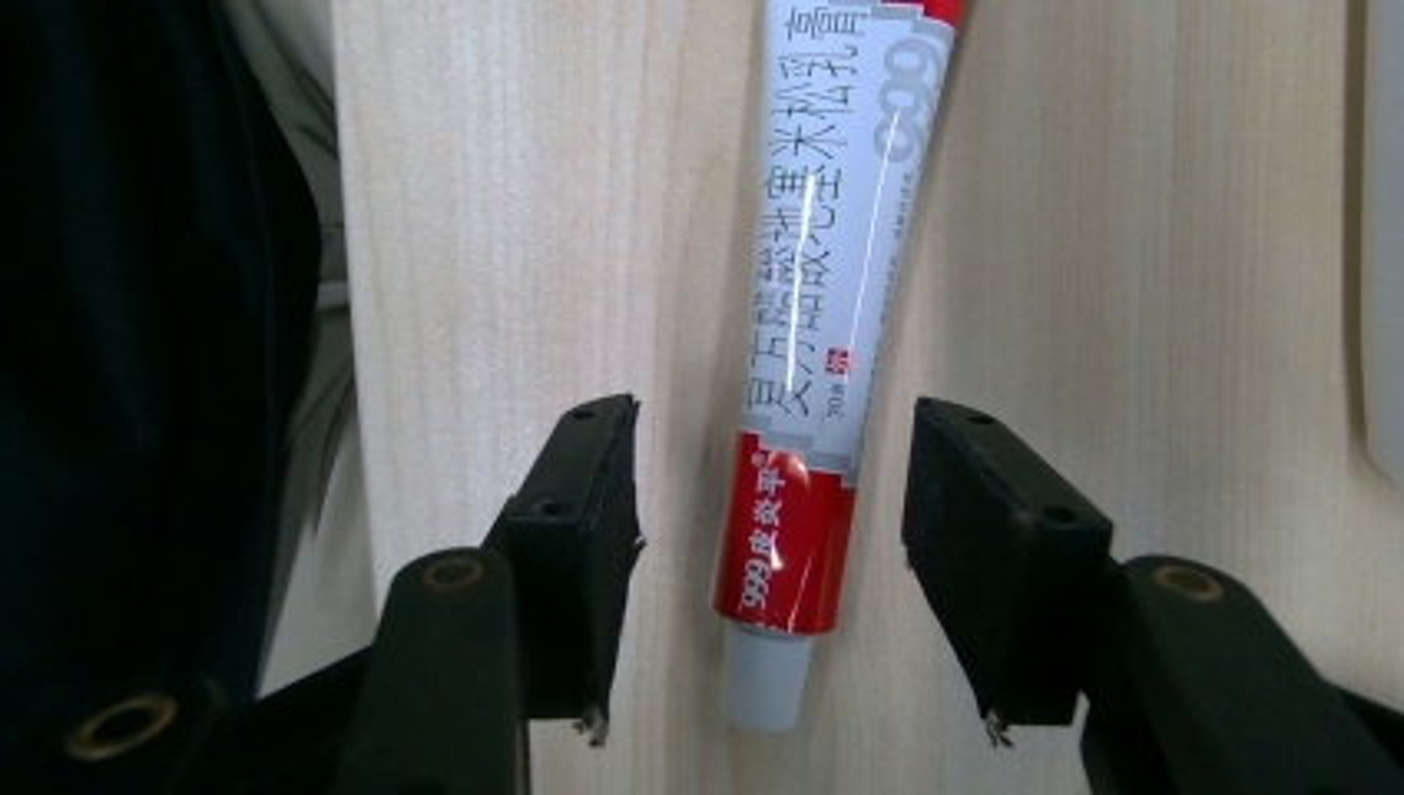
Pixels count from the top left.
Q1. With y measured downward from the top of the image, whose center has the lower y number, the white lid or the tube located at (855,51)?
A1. the tube

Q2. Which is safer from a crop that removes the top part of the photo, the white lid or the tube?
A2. the white lid

